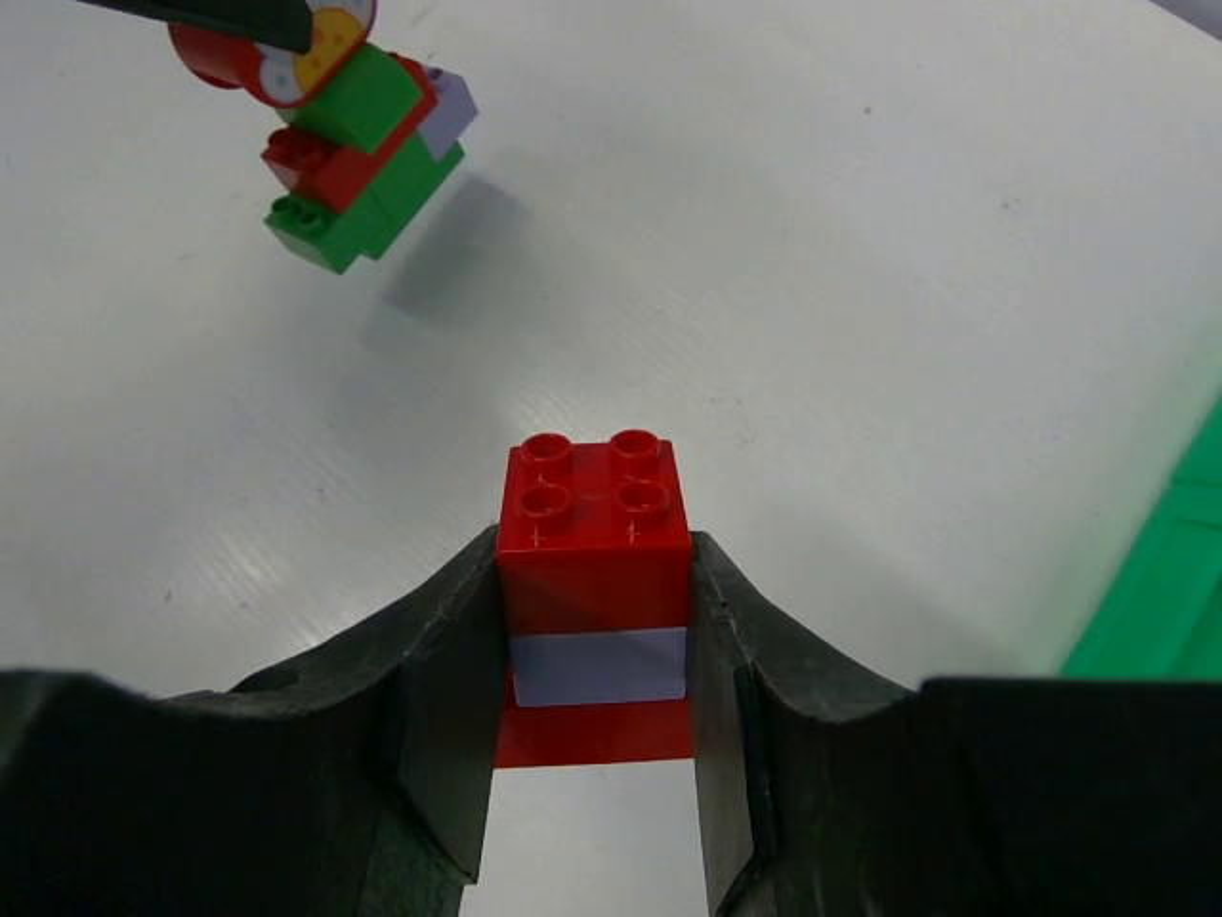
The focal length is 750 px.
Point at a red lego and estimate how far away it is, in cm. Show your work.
Pixel: (596, 539)
Edges: (500, 536), (687, 528)
Apparent span = sqrt((687 - 500)^2 + (536 - 528)^2) = 187 px
Real span ≈ 3.2 cm
Distance = focal length * real span / apparent span = 750 * 3.2 / 187 = 12.8 cm
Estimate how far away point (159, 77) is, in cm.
38.6
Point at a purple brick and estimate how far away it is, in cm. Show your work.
Pixel: (455, 109)
Edges: (441, 156), (455, 75)
Apparent span = sqrt((455 - 441)^2 + (156 - 75)^2) = 82 px
Real span ≈ 3.1 cm
Distance = focal length * real span / apparent span = 750 * 3.1 / 82 = 28.4 cm
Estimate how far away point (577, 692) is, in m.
0.138
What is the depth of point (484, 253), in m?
0.348
